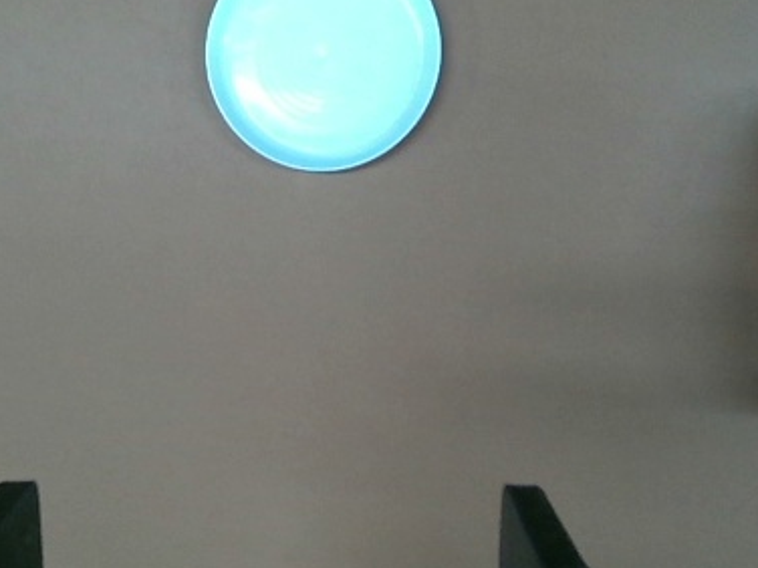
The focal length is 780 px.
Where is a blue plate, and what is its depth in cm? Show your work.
Location: (323, 43)
Edge pixels: (206, 51), (440, 51)
Span in the image = 440 - 206 = 234 px
Real span ~ 18.7 cm
Depth = focal length * real span / span in the image = 780 * 18.7 / 234 = 62.3 cm
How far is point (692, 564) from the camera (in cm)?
63.7
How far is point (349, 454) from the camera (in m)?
0.66
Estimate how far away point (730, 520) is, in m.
0.63
